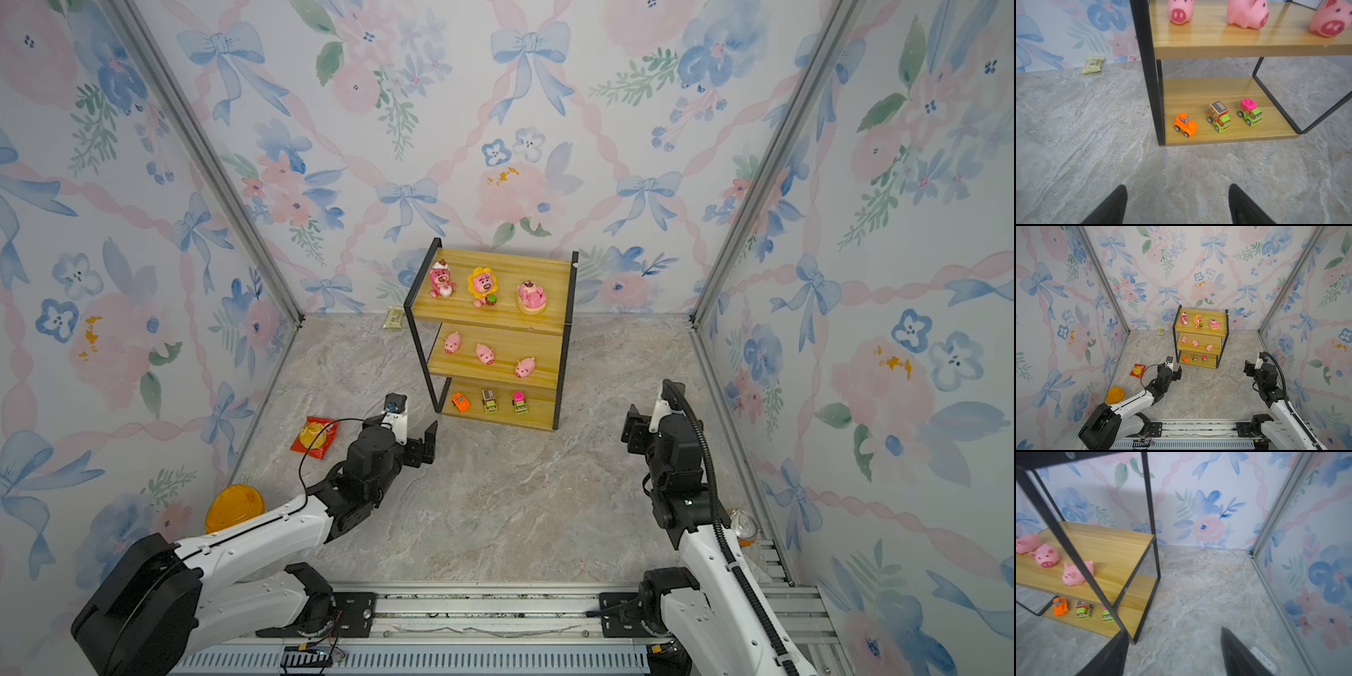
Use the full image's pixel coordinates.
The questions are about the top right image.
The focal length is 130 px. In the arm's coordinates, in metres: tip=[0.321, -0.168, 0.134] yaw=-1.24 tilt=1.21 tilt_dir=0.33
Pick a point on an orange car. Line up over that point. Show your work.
Orange car: pixel (1184, 124)
Going straight down, the gripper lands at: (1176, 217)
Offset right in the image ~ 0.015 m
Offset up in the image ~ 0.128 m
Image right, in the arm's axes = (cos(yaw), sin(yaw)) = (cos(-1.24), sin(-1.24)) = (0.325, -0.946)
Image up, in the arm's axes = (-sin(yaw), cos(yaw)) = (0.946, 0.325)
Move = offset right * image right + offset up * image up = 0.015 * (0.325, -0.946) + 0.128 * (0.946, 0.325) = (0.126, 0.027) m
Goal = tip + move = (0.321, -0.168) + (0.126, 0.027) = (0.447, -0.141) m
Length of the move = sqrt(0.126**2 + 0.027**2) = 0.129 m
Lined up before moving (within 0.02 m)? 0.129 >= 0.02, so no
